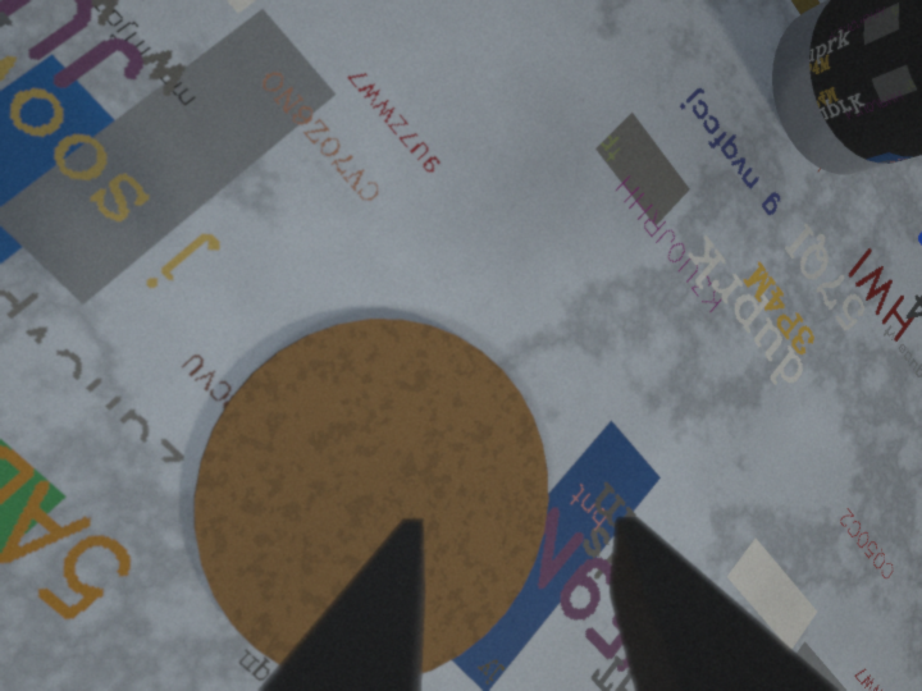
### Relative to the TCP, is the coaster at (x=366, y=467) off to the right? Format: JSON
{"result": false}

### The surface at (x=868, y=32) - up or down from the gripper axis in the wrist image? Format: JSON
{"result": "up"}

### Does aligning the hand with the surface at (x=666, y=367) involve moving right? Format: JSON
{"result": true}

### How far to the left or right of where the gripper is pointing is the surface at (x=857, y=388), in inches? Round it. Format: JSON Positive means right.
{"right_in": 5}

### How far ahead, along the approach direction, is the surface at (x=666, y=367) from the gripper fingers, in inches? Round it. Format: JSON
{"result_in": 4}

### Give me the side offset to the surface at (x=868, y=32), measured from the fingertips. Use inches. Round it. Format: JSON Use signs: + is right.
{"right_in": 4}

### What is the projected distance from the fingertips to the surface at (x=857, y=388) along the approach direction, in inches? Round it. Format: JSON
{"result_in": 5}

